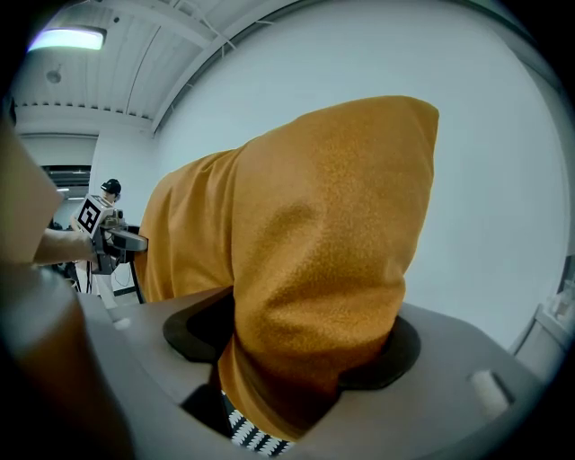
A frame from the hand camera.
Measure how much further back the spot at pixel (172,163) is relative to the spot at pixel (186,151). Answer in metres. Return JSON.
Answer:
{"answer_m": 0.137}
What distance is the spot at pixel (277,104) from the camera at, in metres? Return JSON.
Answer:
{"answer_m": 0.529}
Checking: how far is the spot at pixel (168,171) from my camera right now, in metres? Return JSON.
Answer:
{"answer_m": 1.095}
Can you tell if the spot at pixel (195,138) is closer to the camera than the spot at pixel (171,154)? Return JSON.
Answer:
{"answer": true}
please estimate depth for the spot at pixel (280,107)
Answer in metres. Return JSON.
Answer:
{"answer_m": 0.519}
